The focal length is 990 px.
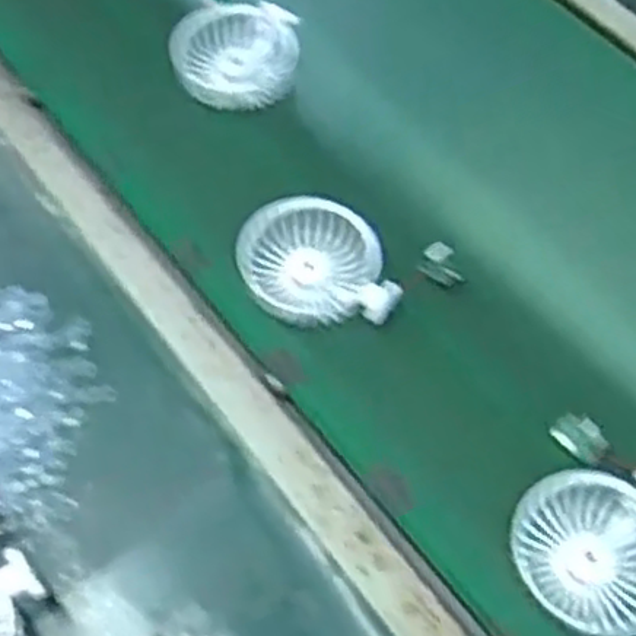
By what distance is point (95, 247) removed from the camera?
2.263 ft

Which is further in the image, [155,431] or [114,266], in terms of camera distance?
[114,266]

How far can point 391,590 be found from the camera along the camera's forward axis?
585mm

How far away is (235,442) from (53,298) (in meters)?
0.17

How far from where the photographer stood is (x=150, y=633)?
57.0 centimetres

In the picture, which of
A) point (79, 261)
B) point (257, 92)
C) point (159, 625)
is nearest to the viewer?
point (159, 625)

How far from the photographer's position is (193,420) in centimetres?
62.3

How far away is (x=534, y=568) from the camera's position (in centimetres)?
58.8

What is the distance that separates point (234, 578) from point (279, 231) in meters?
0.24

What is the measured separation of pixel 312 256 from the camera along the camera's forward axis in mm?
683

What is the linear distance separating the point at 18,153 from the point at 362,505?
363 mm

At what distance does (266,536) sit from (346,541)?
0.05 meters

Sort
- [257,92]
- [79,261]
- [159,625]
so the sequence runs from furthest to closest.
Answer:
1. [257,92]
2. [79,261]
3. [159,625]

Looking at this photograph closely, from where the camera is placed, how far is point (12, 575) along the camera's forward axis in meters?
0.54

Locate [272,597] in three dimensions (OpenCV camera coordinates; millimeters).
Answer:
(-27, 161, 574)

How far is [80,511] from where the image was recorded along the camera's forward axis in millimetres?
599

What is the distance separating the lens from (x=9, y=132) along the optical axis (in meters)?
0.74

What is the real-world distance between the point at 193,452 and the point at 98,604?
0.10 m

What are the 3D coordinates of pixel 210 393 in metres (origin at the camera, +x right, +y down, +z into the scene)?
(-0.070, 0.049, 0.638)

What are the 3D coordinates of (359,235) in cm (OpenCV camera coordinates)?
(3.0, -6.0, 71.3)

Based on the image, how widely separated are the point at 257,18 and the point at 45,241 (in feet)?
0.86

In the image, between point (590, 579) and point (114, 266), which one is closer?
point (590, 579)
